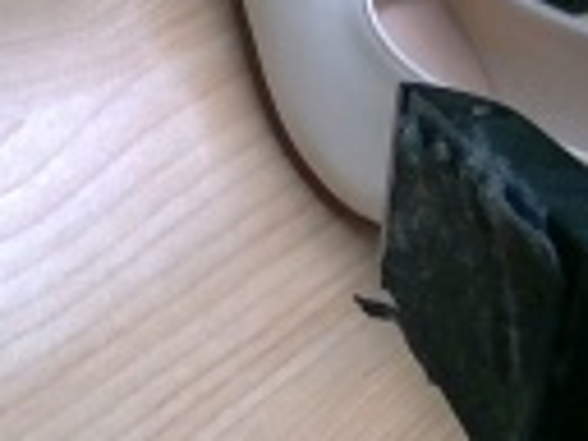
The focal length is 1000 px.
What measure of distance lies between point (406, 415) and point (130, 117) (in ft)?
0.309

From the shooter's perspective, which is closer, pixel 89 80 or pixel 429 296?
pixel 429 296

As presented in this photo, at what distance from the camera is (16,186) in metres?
0.205

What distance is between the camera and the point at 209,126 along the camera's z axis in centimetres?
24.5

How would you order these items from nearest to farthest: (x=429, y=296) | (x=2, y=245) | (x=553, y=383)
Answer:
(x=553, y=383) → (x=429, y=296) → (x=2, y=245)

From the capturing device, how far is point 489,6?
0.269m

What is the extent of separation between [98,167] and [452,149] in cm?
13.4

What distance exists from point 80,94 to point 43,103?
0.034ft

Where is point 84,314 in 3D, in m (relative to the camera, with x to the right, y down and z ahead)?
(-0.043, 0.020, 0.203)

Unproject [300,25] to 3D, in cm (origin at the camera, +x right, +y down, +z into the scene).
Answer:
(0.1, -4.7, 24.1)

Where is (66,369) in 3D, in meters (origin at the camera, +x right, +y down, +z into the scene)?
(-0.045, 0.030, 0.196)

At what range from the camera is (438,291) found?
0.338ft

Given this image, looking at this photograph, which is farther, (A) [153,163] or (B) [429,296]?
(A) [153,163]

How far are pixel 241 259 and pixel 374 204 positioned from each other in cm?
3.6

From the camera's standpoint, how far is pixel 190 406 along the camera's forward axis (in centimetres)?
21.0

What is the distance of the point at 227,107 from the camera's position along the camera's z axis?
0.823 feet

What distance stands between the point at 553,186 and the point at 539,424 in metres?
0.019

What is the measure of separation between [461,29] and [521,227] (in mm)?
199

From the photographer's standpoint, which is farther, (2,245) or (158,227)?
(158,227)

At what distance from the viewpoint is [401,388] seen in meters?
0.247

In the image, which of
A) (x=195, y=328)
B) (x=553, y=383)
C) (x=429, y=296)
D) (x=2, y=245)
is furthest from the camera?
(x=195, y=328)

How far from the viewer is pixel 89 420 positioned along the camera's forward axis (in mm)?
195

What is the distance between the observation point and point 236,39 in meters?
0.264
